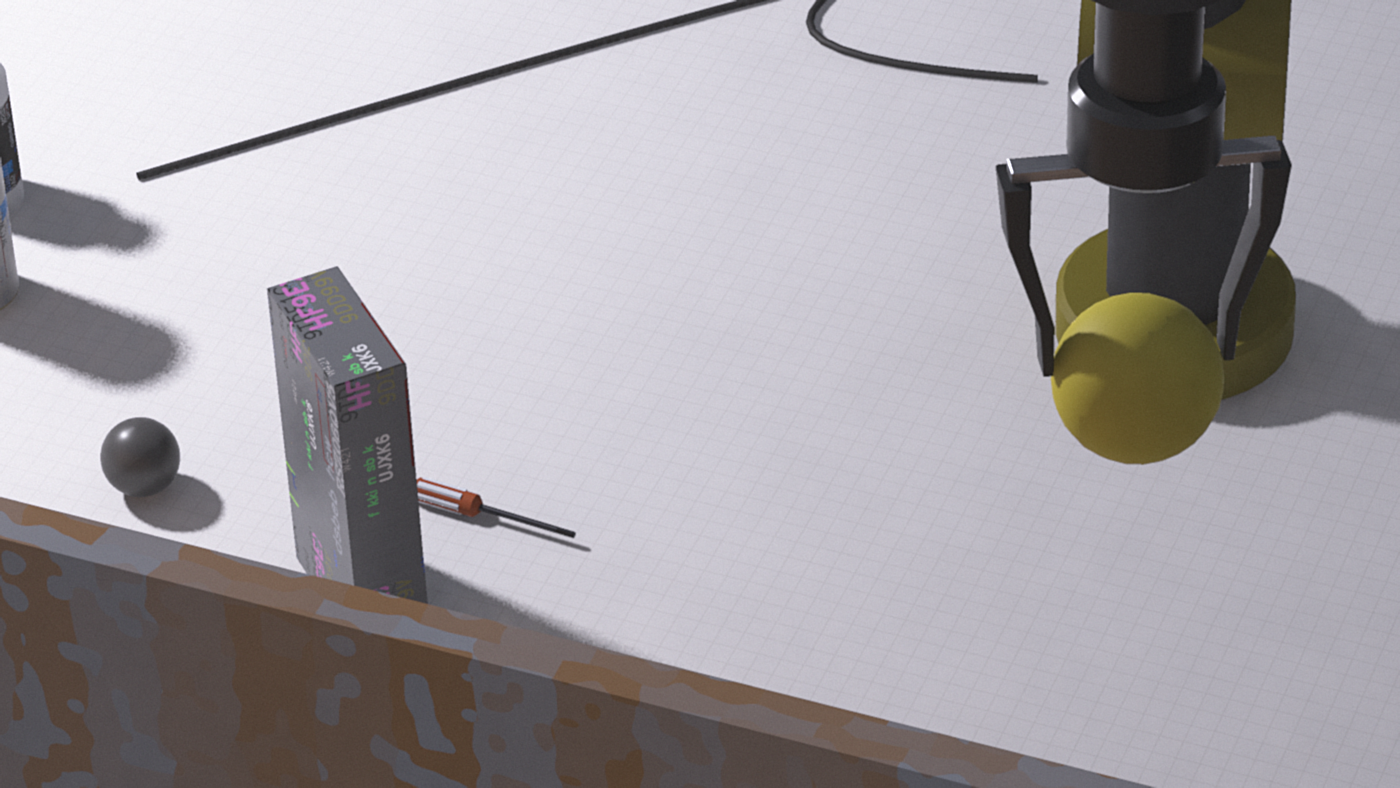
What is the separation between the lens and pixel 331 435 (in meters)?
2.496

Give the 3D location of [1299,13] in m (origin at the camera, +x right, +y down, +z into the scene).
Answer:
(0.357, -0.227, 2.989)

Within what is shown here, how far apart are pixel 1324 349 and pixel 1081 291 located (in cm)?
13.8

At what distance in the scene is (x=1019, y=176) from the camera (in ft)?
6.918

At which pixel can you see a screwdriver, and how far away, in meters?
[472,504], 2.654 meters

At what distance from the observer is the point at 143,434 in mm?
2659

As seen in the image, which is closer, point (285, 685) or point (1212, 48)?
point (285, 685)

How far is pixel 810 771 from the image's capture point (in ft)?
5.518

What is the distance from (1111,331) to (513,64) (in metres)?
0.879

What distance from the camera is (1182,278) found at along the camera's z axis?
105.85 inches

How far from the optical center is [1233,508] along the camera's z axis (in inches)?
104.30

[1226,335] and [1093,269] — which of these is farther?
[1093,269]

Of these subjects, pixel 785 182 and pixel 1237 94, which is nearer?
pixel 1237 94

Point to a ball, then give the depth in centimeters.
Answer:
(140, 456), 265.5 centimeters

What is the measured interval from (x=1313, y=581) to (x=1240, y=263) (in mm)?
483

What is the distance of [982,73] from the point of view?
294.6 centimetres

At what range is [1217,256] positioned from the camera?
2.686m

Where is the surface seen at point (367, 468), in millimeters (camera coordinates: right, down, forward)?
(-166, 37, 2504)

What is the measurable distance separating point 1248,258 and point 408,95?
0.905 metres
